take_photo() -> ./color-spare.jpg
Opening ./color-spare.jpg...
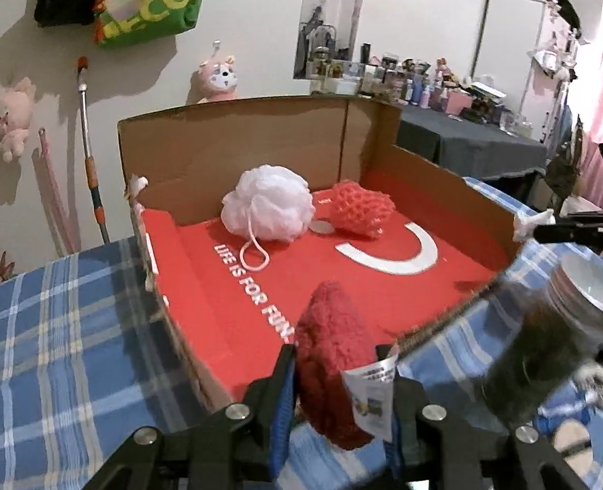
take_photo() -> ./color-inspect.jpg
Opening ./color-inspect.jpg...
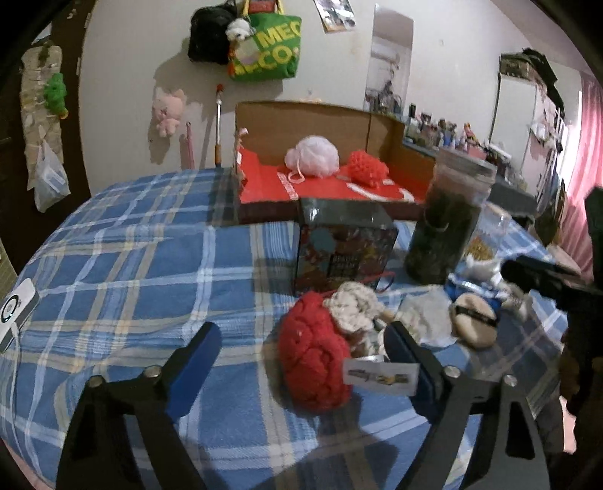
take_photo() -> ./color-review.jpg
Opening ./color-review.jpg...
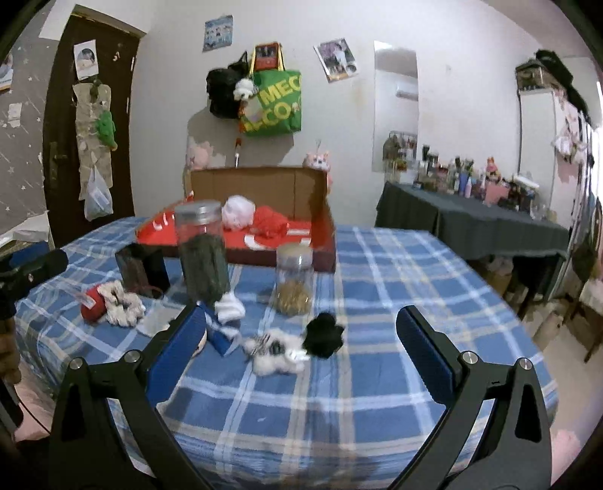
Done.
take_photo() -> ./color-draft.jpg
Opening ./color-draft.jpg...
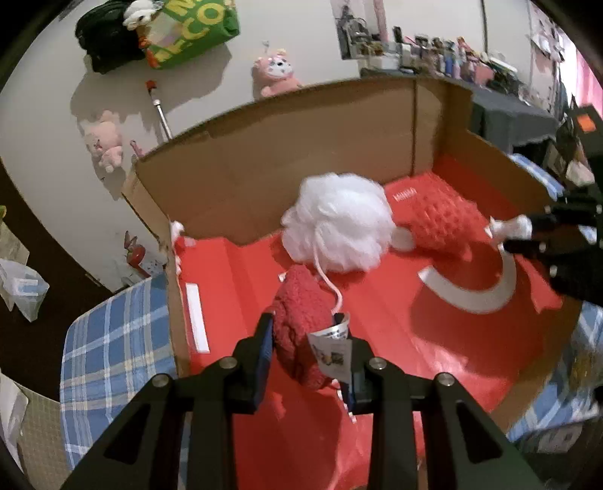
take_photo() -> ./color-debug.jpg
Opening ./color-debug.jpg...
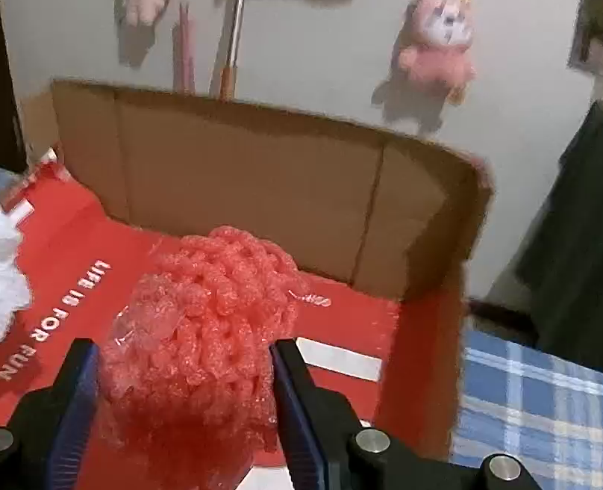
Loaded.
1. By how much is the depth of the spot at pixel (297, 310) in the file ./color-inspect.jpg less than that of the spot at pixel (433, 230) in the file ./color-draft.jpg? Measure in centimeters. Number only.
4.3
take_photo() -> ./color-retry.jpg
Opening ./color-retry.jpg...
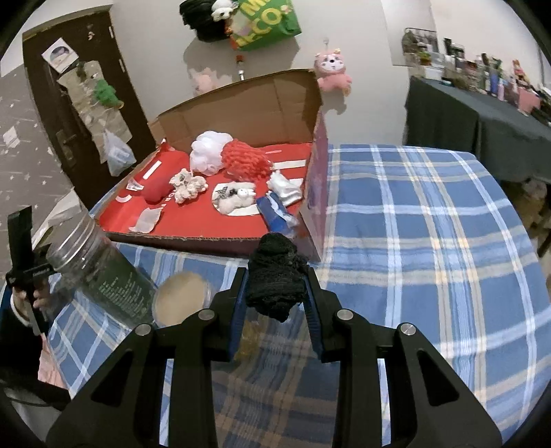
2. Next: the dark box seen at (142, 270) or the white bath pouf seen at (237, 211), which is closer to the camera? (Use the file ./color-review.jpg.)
dark box
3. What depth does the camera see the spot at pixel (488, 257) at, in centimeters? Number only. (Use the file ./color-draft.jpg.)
18.3
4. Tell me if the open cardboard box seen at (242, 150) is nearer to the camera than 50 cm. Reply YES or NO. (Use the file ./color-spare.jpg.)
YES
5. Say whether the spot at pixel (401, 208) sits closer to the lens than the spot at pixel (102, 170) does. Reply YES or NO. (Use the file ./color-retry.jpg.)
YES
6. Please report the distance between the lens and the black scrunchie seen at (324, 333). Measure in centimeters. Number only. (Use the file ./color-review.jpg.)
20.7
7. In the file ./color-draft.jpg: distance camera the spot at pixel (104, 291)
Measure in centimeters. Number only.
112.3
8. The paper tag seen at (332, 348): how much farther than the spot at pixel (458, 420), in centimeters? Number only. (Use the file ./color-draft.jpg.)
3.5
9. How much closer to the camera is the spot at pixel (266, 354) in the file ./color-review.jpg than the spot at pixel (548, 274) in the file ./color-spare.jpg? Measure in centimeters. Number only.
13.9
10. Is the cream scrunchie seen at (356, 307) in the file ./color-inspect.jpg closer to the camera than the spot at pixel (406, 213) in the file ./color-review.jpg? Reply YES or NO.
YES
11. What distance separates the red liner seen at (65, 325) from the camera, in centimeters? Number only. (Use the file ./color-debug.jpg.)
29.9
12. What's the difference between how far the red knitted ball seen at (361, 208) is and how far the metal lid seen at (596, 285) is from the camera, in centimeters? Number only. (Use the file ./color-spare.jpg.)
21.6
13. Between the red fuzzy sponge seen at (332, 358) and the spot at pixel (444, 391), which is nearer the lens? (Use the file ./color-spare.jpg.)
red fuzzy sponge seen at (332, 358)
